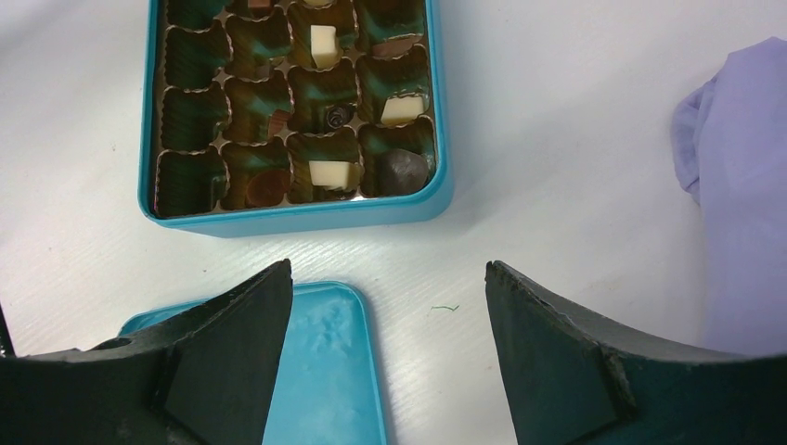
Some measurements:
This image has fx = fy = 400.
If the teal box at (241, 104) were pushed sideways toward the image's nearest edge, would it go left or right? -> left
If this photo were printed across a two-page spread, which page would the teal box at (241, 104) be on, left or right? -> left
